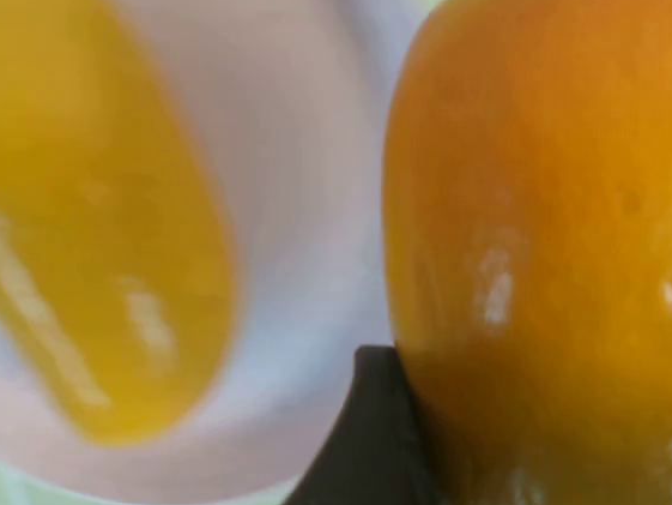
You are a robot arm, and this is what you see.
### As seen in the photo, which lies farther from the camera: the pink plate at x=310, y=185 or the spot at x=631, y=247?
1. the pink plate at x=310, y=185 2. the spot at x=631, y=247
1.

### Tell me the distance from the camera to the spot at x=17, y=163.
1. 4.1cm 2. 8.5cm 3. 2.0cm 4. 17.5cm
4.

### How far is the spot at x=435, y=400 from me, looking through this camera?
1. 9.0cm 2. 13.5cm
1.

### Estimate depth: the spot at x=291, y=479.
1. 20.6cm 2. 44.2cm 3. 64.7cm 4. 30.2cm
1.

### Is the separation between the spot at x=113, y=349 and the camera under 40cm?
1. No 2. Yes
2.

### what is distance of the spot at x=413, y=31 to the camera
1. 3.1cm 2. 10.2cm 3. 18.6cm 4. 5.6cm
3.

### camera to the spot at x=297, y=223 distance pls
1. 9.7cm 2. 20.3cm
2.

